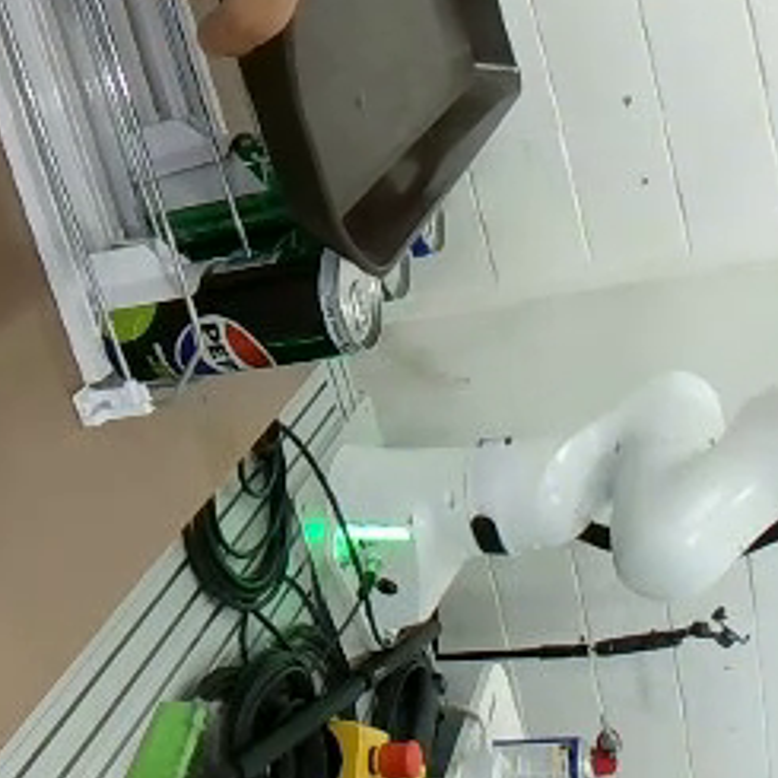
### What width must the gripper clear to close on the can seen at (300, 306)?
A: 50 millimetres B: 80 millimetres
A

### What's the distance from my viewpoint to the can seen at (300, 306)?
A: 1880 millimetres B: 996 millimetres C: 279 millimetres D: 527 millimetres
D

### Quick question, how long is the can seen at (300, 306)?
A: 81 millimetres B: 379 millimetres C: 226 millimetres D: 135 millimetres
D

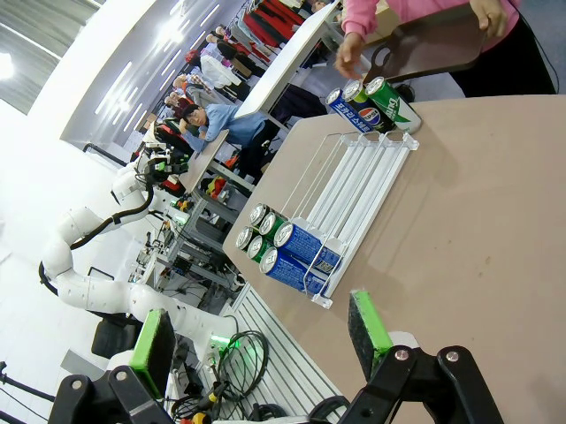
### What width must the gripper clear to close on the blue can seen at (292, 238)?
A: 105 millimetres B: 474 millimetres C: 50 millimetres D: 223 millimetres
C

### What's the distance from my viewpoint to the blue can seen at (292, 238)?
A: 559 millimetres B: 267 millimetres
A

### Quick question, how long is the blue can seen at (292, 238)?
A: 47 millimetres B: 93 millimetres C: 66 millimetres D: 132 millimetres
D

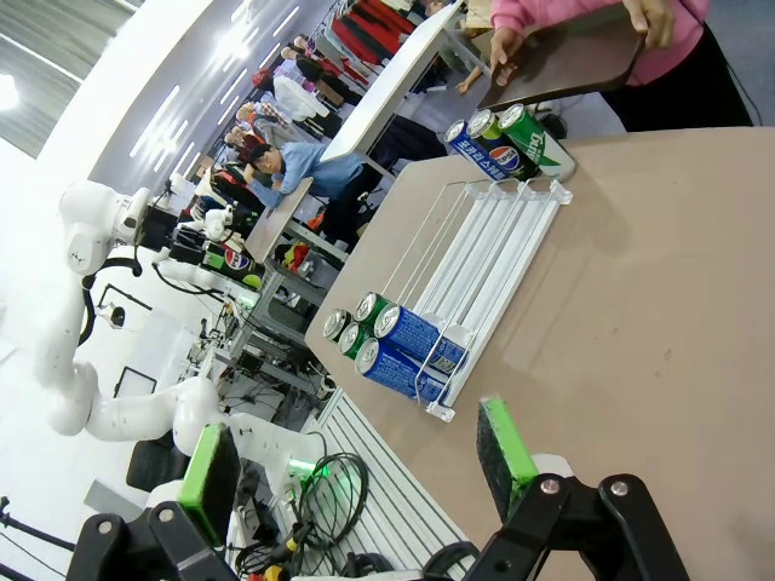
### What's the distance from my viewpoint to the rack seen at (477, 269)?
A: 706 millimetres B: 1502 millimetres C: 3195 millimetres D: 332 millimetres
A

